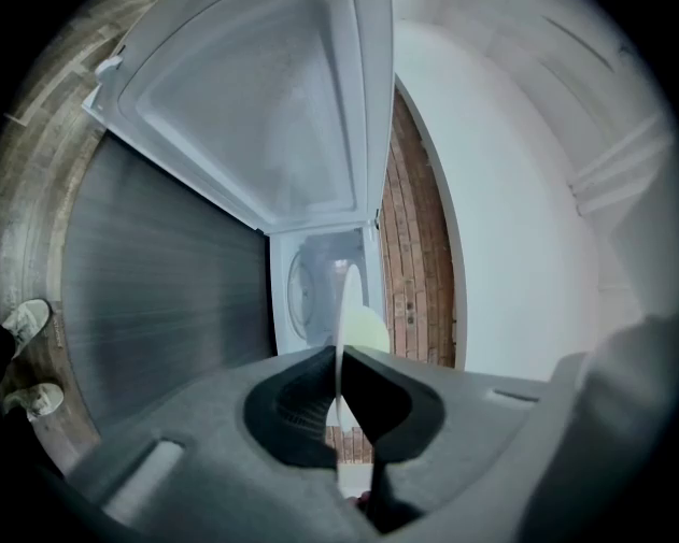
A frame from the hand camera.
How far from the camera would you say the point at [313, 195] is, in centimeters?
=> About 23.1 cm.
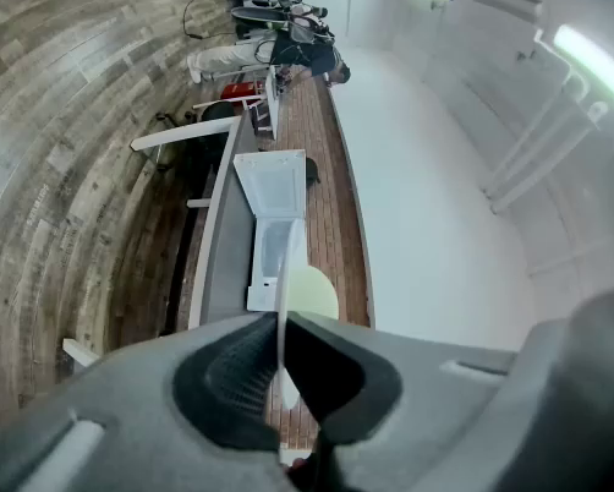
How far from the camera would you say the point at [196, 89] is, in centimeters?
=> About 121.9 cm.
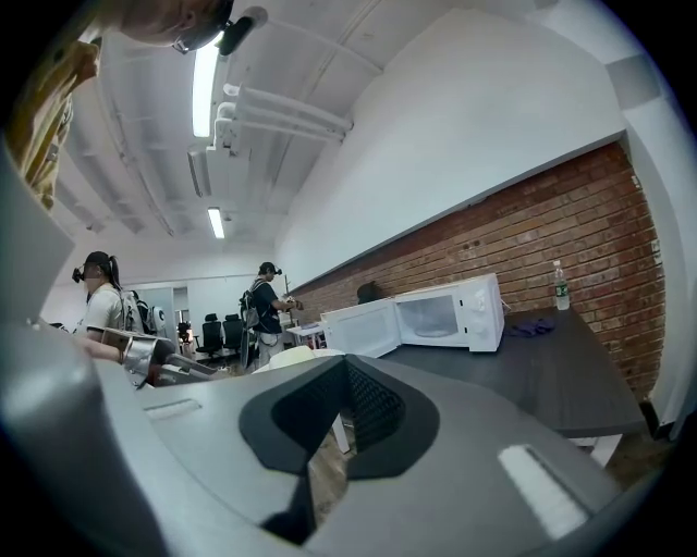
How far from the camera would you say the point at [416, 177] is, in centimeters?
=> About 98.4 cm.
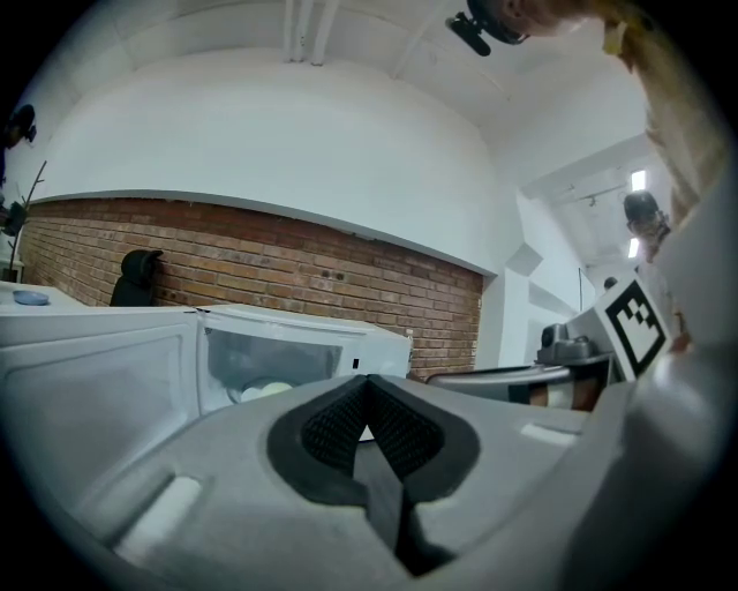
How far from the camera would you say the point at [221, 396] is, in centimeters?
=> About 29.7 cm.
